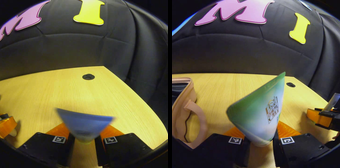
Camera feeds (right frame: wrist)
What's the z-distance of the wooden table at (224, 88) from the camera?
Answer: Approx. 0.276 m
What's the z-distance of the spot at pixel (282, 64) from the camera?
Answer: Approx. 0.434 m
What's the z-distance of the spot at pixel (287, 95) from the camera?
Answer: Approx. 0.300 m
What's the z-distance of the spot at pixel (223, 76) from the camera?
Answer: Approx. 0.359 m
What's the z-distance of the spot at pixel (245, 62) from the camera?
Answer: Approx. 0.379 m
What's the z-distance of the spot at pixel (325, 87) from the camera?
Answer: Approx. 0.438 m
